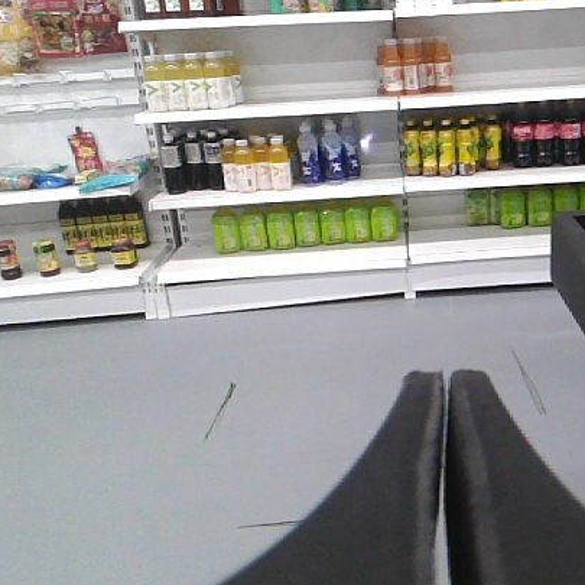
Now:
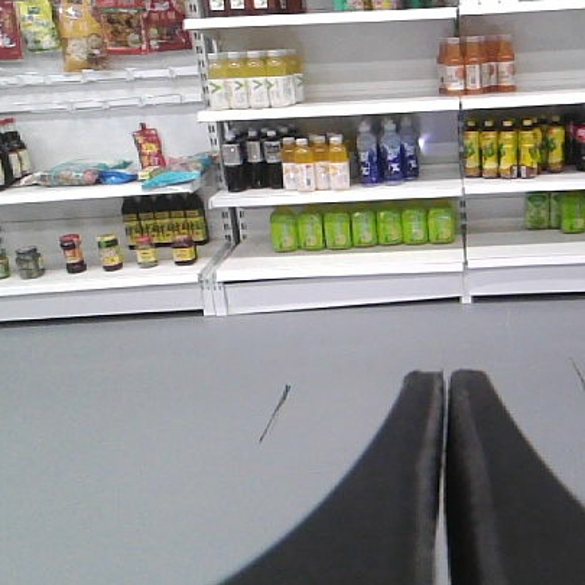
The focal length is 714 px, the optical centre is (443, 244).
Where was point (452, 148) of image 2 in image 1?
[393, 147]
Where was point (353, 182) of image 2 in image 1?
[295, 182]
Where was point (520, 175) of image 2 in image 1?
[459, 173]
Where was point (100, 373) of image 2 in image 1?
[40, 379]
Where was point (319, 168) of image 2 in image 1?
[260, 168]
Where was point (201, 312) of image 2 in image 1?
[143, 315]
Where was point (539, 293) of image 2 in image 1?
[480, 287]
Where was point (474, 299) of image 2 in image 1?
[417, 294]
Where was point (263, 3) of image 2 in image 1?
[199, 6]
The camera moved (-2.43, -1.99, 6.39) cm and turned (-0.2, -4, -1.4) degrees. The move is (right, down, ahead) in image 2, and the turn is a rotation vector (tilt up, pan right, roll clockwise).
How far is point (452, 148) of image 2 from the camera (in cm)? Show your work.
Match in image 1: (393, 147)
Lens distortion: small
Without the rotation = (393, 147) rotated by (0.2, 4, 1.4) degrees = (445, 144)
Shift in x = 445 - 452 = -7 px, too small to triangulate
Depth by eye ≈ 276.0 cm
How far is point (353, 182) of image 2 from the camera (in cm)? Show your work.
Match in image 1: (295, 182)
Lens distortion: small
Without the rotation = (295, 182) rotated by (0.2, 4, 1.4) degrees = (348, 177)
Shift in x = 348 - 353 = -5 px, too small to triangulate
Depth by eye ≈ 254.7 cm
